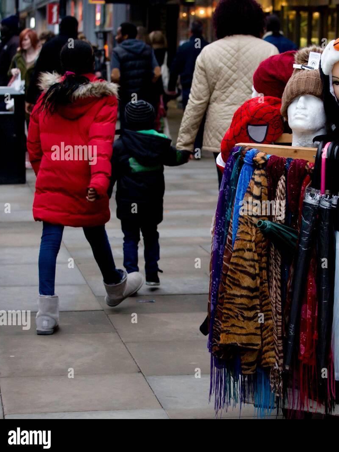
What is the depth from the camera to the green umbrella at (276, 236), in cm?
374.6
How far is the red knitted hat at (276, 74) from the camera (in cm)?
465.2
